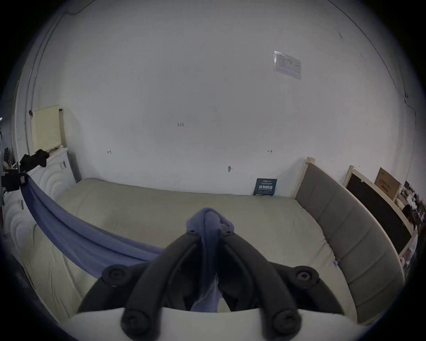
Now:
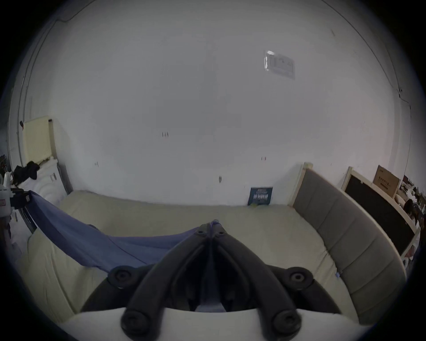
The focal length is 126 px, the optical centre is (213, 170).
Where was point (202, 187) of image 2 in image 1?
[211, 176]
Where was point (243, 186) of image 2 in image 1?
[250, 177]
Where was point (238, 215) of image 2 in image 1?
[244, 203]
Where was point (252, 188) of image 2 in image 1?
[258, 179]
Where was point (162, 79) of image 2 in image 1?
[177, 75]
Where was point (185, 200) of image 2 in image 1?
[195, 188]
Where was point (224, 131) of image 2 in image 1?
[234, 125]
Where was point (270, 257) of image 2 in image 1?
[273, 241]
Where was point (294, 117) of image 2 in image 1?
[299, 115]
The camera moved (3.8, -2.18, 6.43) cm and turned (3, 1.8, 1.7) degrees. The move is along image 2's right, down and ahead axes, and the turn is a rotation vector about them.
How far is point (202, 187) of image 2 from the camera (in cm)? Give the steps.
In image 1: (211, 176)
Lens distortion: small
Without the rotation = (211, 176) rotated by (-3, -1.8, -1.7) degrees = (207, 183)
Shift in x = 207 - 202 = 5 px, too small to triangulate
Depth: about 81.9 cm
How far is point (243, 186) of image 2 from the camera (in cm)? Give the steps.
In image 1: (250, 177)
Lens distortion: small
Without the rotation = (250, 177) rotated by (-3, -1.8, -1.7) degrees = (246, 183)
Shift in x = 246 - 243 = 3 px, too small to triangulate
Depth: about 83.8 cm
